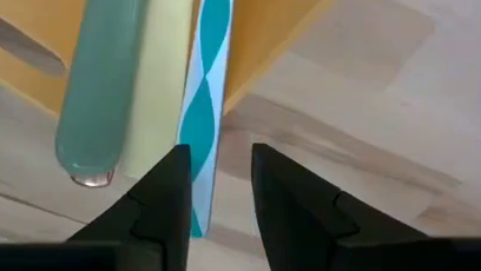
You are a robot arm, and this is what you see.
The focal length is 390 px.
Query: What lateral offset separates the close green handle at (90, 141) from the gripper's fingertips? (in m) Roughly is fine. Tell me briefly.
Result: Approximately 0.04 m left.
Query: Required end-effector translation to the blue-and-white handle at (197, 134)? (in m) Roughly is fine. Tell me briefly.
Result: Approximately 0.01 m left, 0.00 m up and 0.01 m forward.
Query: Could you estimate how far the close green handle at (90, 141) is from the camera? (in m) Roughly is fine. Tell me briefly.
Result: Approximately 0.11 m.
